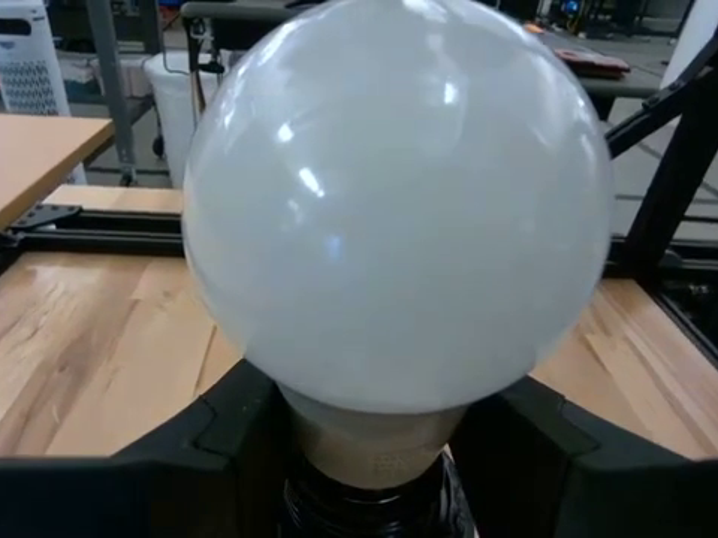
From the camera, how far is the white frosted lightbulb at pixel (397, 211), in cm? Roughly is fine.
about 5 cm
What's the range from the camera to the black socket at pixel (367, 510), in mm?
about 88 mm
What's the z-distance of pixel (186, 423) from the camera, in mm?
about 65 mm
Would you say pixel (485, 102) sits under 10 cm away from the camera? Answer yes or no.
yes
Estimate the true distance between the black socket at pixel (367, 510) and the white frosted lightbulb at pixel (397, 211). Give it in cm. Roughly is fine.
about 6 cm
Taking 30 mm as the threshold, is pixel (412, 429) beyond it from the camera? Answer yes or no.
yes
